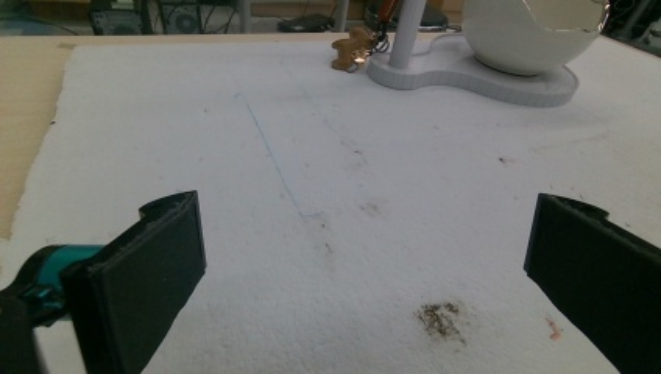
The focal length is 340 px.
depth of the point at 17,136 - 235 millimeters
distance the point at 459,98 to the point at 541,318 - 228 millimeters
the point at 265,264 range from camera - 168 millimeters
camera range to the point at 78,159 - 204 millimeters
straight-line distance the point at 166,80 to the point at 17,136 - 109 millimeters
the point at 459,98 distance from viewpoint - 334 millimeters
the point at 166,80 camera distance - 286 millimeters
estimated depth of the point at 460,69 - 353 millimeters
